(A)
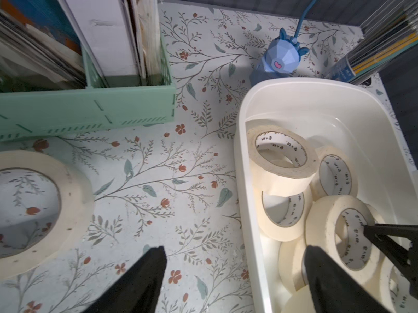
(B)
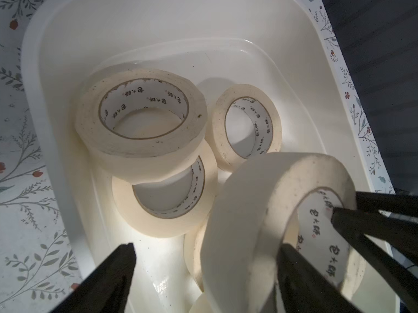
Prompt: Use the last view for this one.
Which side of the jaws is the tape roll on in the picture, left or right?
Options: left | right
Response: left

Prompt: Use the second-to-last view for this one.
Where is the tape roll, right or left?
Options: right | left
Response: right

